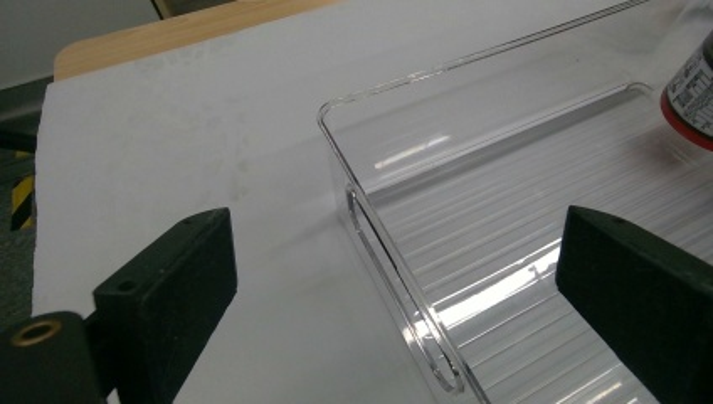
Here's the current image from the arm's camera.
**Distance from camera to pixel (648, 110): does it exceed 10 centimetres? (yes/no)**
yes

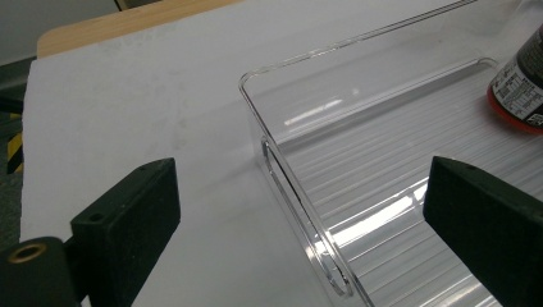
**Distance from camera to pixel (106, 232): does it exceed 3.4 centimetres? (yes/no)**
yes

